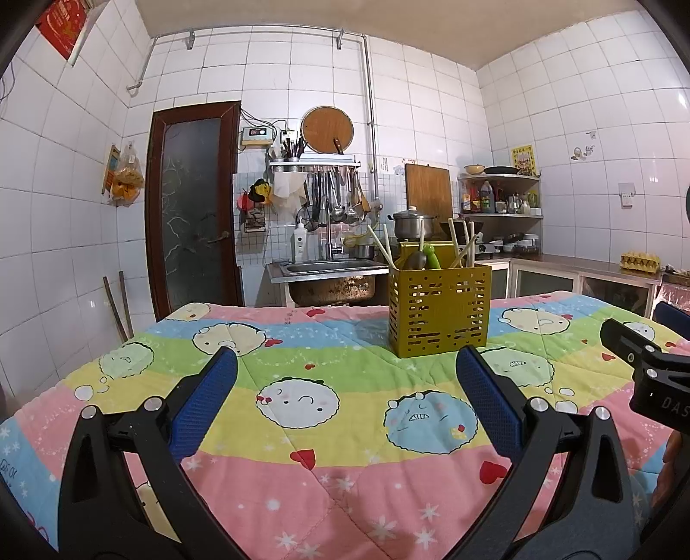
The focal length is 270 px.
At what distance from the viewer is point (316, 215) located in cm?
164.4

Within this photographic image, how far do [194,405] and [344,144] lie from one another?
1861mm

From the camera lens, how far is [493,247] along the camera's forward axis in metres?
1.599

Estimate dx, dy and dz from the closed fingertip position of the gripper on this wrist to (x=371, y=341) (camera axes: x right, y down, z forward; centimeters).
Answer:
(4.3, 7.3, 28.9)

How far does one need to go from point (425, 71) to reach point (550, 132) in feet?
4.012

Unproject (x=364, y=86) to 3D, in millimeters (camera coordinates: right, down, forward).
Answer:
(149, -1439, 1677)

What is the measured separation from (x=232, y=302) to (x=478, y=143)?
2509mm

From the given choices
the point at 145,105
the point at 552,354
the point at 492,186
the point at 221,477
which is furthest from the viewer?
the point at 492,186

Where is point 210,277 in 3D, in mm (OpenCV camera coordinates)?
(-864, 22, 1561)

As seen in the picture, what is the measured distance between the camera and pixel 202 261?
1.532m

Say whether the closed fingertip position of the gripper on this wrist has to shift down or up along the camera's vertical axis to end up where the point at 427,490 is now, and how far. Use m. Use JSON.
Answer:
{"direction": "down", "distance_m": 0.124}

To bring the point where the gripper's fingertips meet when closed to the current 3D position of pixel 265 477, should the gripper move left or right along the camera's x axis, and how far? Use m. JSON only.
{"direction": "left", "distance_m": 0.063}

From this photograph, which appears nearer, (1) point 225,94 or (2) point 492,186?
(1) point 225,94

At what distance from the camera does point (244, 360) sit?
1.174 ft

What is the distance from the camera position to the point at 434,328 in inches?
14.48

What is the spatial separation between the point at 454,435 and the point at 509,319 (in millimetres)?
338

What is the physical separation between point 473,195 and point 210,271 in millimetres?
2100

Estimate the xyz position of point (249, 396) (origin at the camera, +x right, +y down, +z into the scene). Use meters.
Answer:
(-0.110, 0.141, 0.270)

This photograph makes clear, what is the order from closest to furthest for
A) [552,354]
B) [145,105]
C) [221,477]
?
[221,477], [552,354], [145,105]

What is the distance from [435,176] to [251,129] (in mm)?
1420

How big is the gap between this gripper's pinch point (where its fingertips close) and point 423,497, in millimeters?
137

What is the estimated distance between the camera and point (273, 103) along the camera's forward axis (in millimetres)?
1500

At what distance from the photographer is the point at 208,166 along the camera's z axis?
145.4 cm

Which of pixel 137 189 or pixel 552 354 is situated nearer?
pixel 552 354

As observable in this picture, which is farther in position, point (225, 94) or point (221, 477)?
point (225, 94)

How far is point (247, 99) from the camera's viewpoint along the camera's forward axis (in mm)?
1439

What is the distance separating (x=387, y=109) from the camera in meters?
1.761
